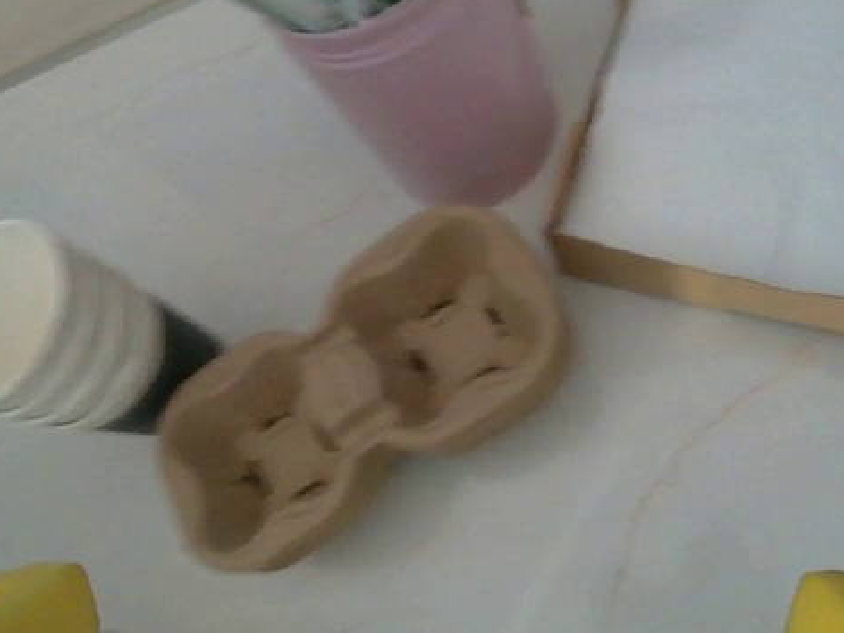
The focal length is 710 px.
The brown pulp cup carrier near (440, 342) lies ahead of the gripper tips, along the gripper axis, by 9.9 inches.
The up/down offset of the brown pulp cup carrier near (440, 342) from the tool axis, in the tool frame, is 3.3 inches down.
